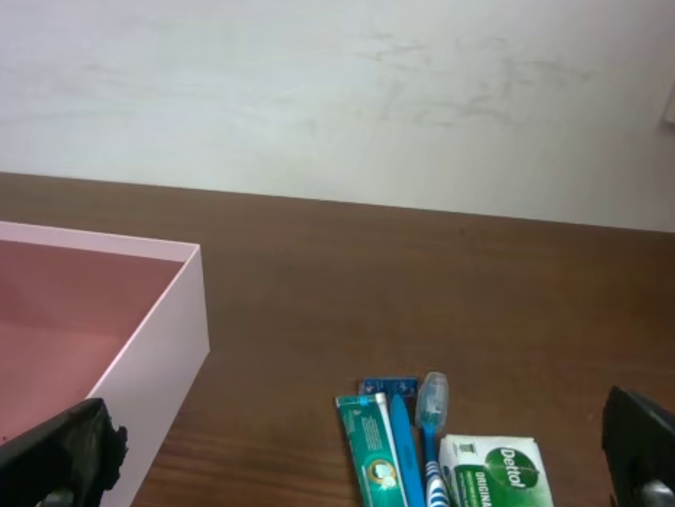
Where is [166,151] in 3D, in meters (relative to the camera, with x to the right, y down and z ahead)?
(-0.226, -0.135, 0.622)

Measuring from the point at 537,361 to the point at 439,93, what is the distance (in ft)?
1.11

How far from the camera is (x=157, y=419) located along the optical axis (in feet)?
0.89

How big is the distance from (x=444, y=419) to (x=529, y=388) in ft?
0.29

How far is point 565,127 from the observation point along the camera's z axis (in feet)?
1.88

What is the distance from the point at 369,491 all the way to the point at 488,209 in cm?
46.5

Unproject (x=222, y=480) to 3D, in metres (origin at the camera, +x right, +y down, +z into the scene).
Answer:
(-0.065, 0.129, 0.267)

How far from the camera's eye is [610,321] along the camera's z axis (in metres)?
0.43

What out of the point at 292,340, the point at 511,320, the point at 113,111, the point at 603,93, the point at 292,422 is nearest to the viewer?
the point at 292,422

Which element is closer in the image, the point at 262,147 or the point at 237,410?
the point at 237,410

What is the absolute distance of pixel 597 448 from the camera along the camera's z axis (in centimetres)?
30.5

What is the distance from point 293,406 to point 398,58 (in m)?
0.41

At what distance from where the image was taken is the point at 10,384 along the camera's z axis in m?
0.32

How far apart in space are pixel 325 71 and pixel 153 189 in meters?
0.28

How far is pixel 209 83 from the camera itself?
57.5 centimetres

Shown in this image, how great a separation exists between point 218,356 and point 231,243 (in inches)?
7.22

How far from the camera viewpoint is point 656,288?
0.50m

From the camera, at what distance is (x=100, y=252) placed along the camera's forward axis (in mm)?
322

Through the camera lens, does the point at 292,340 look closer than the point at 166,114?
Yes

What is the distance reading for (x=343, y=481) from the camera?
27.1 cm

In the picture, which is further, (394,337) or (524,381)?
(394,337)

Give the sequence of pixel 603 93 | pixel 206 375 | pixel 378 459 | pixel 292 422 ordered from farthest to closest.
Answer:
pixel 603 93 > pixel 206 375 > pixel 292 422 > pixel 378 459

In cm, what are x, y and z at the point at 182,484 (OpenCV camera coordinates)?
(-8.7, 12.9, 26.3)
